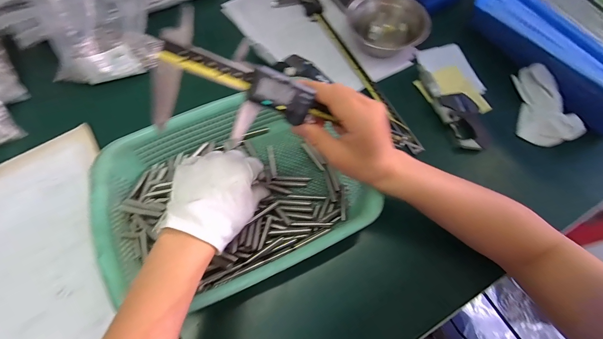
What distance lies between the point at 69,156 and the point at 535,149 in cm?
66.1

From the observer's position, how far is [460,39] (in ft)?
1.587

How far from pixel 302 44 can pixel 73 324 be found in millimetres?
498

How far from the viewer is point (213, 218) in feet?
0.828

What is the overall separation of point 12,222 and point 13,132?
15.0cm

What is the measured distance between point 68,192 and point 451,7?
0.645 m

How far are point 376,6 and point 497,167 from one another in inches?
12.81

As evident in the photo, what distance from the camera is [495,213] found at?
0.298 metres

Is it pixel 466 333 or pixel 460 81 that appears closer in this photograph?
pixel 460 81

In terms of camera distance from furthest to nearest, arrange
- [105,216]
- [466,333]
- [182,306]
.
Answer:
[466,333]
[105,216]
[182,306]

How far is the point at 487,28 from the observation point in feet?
1.494

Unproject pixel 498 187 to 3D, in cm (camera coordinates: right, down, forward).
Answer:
(32.9, 3.0, 47.4)

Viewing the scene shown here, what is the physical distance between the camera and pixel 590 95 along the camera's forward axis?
0.372 m

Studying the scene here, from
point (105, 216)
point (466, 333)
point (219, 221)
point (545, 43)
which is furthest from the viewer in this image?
point (466, 333)

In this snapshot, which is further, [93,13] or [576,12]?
[576,12]

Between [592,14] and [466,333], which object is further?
[466,333]

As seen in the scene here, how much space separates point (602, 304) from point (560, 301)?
29 millimetres

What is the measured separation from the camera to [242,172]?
27.9 centimetres

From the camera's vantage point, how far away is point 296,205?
36.6 cm

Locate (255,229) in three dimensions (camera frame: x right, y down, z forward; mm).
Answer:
(-56, 72, 340)

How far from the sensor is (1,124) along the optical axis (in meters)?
0.413

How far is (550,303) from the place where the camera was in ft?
0.922

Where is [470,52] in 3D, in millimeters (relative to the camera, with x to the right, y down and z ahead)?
(286, -198, 478)
